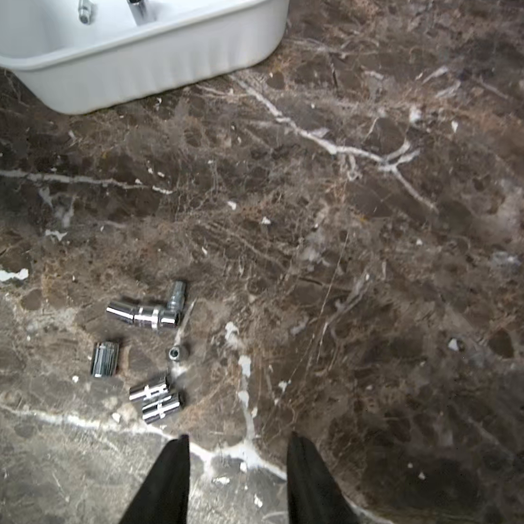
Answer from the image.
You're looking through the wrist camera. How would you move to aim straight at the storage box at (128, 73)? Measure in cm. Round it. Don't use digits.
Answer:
Left eight centimetres and up ten centimetres
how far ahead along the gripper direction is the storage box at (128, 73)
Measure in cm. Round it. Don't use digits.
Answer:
Twenty-one centimetres
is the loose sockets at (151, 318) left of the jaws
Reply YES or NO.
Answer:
YES
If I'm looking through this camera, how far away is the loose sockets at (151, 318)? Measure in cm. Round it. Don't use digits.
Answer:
Twenty-two centimetres
